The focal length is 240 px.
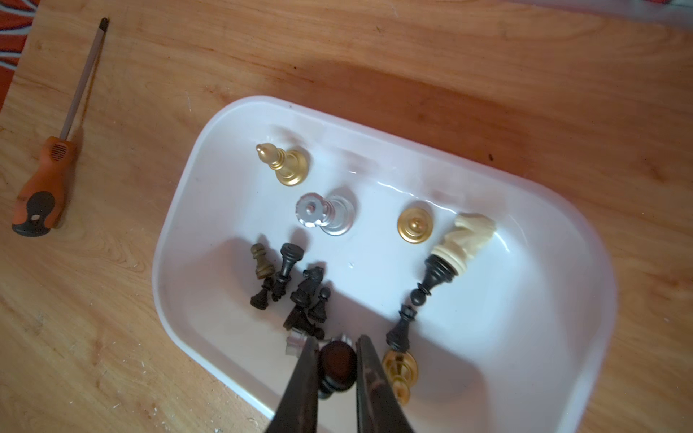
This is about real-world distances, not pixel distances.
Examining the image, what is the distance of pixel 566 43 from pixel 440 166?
0.483 feet

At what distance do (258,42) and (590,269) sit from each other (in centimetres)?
30.0

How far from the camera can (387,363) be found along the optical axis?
0.176 m

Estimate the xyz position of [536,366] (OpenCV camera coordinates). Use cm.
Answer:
(10.5, 7.7, 12.9)

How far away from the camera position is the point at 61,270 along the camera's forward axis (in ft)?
0.962

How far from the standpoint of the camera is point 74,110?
309mm

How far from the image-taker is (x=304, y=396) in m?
0.067

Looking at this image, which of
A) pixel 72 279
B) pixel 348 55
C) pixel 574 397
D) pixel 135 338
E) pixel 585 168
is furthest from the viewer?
pixel 72 279

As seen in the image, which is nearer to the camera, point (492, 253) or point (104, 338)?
point (492, 253)

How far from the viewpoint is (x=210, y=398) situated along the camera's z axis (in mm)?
226

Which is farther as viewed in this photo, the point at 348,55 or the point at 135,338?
the point at 135,338

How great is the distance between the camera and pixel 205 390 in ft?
0.748

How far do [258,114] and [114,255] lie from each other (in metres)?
0.246

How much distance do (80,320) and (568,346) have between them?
17.28 inches

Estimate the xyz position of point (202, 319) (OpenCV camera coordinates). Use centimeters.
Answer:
(-10.1, 7.5, 18.0)

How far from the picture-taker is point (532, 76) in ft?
0.585

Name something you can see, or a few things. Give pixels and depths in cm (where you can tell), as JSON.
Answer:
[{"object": "orange-handled screwdriver", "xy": [44, 187]}, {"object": "white storage box", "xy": [180, 210], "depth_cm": 17.6}]

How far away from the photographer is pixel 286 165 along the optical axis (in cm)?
19.5
